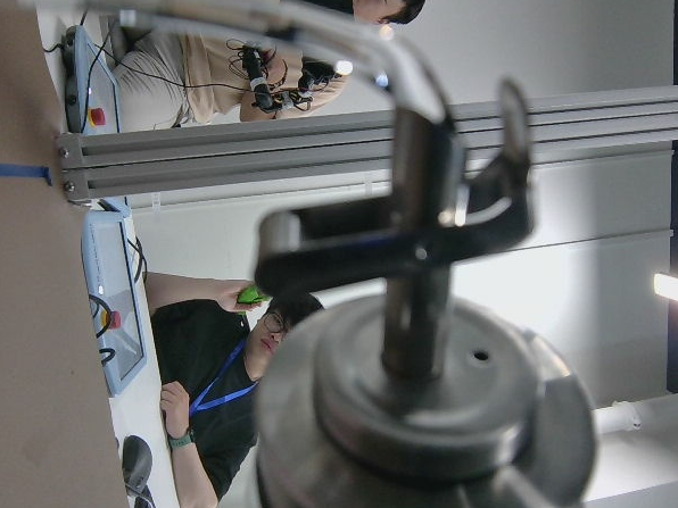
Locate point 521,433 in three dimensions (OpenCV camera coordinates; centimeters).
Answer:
(4.8, 4.8, 13.9)

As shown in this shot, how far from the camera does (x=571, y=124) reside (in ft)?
1.922

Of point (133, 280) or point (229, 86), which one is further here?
point (229, 86)

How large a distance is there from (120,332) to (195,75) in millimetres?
873

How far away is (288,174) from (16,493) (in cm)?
35.3

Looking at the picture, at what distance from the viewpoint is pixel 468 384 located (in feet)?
0.488

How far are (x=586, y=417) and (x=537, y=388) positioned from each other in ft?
0.062

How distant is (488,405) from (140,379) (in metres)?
1.089

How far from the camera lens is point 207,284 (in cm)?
132.0

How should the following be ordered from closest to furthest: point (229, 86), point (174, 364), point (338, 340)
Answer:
point (338, 340) → point (174, 364) → point (229, 86)

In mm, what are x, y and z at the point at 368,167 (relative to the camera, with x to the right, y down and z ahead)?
(31, -92, 560)

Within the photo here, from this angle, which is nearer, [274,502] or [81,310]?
[274,502]

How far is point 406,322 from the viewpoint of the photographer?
14.4 centimetres

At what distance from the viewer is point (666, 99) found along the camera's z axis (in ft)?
1.961

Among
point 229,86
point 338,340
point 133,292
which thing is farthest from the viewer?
point 229,86

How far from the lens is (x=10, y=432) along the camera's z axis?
0.370 meters

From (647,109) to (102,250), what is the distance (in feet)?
2.654

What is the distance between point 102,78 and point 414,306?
1.045 meters

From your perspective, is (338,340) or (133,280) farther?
(133,280)

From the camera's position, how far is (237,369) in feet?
4.791

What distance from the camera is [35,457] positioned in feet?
1.313

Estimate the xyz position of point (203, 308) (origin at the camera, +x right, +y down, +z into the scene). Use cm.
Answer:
(-36.5, 14.7, 141.5)

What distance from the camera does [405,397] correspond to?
0.145 meters
